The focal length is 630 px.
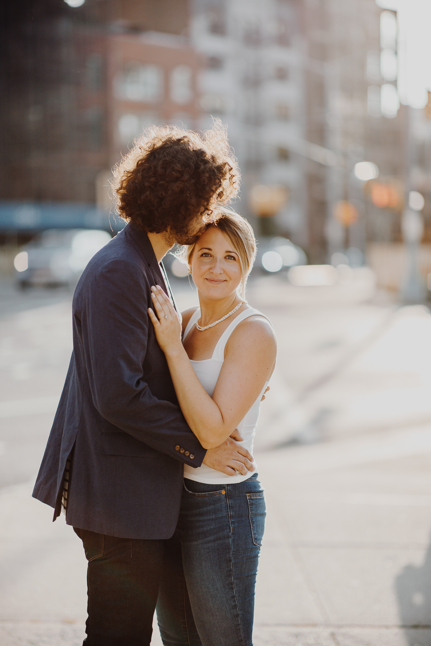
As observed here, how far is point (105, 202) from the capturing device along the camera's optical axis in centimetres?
3953

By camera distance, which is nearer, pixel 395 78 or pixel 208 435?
pixel 208 435

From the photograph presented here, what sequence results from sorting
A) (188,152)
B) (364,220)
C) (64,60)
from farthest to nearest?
(364,220) → (64,60) → (188,152)

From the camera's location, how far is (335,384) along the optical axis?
8493mm

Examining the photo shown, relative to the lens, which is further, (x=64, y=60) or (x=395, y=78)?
(x=395, y=78)

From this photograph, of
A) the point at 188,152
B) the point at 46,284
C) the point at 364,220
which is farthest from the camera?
the point at 364,220

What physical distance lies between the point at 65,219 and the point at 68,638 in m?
37.1

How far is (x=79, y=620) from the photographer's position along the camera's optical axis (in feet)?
9.63

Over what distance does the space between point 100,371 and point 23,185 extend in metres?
40.0

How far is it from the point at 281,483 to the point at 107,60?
40584 mm

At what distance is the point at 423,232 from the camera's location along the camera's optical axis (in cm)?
2511

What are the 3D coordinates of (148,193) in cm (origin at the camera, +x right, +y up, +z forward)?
(-19, 38, 183)

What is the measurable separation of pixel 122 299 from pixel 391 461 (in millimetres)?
4200

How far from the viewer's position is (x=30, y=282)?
21.5 meters

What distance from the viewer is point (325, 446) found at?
5907 millimetres

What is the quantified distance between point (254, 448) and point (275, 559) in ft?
7.30

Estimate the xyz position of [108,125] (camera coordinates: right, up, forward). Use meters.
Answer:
(-6.87, 12.75, 40.75)

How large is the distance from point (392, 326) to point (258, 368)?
12571 millimetres

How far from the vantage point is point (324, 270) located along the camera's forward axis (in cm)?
3388

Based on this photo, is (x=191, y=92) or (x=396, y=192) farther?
(x=191, y=92)

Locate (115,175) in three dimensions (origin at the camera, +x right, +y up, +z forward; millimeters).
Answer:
(-319, 470, 2017)

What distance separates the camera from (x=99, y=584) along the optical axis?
1910 mm

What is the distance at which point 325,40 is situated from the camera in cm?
5804
